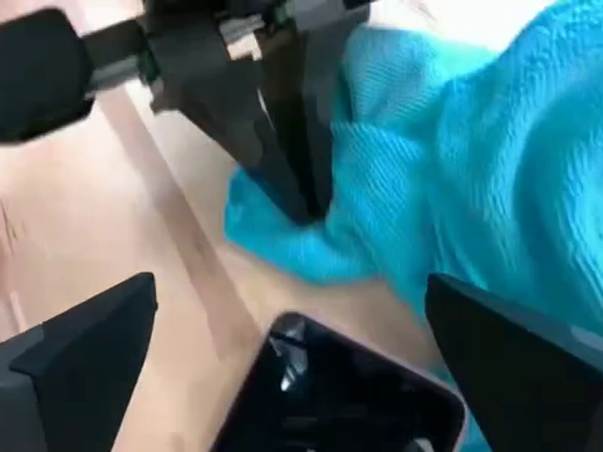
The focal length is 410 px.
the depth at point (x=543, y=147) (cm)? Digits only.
12.8
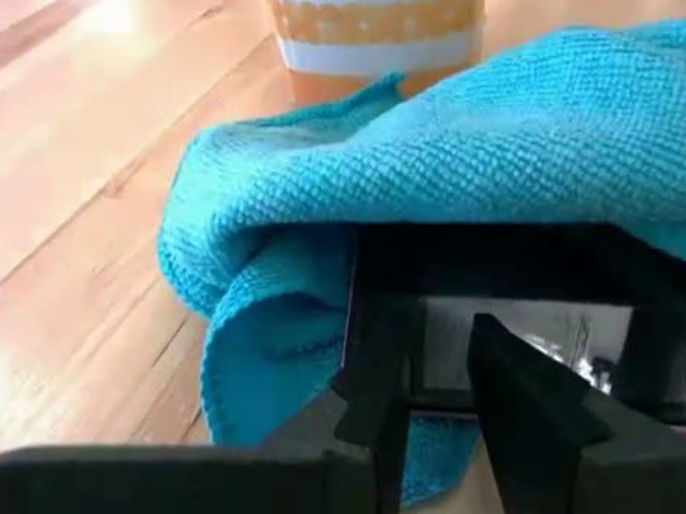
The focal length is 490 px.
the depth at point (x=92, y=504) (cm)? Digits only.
3.7
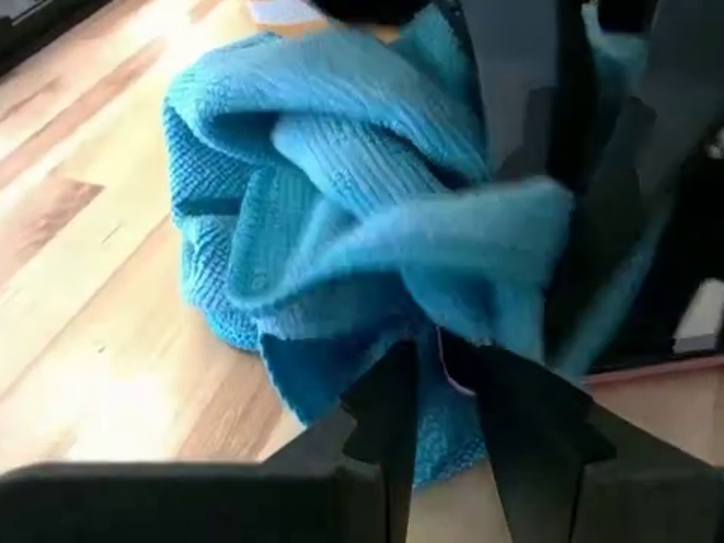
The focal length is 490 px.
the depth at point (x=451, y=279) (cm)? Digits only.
10.2
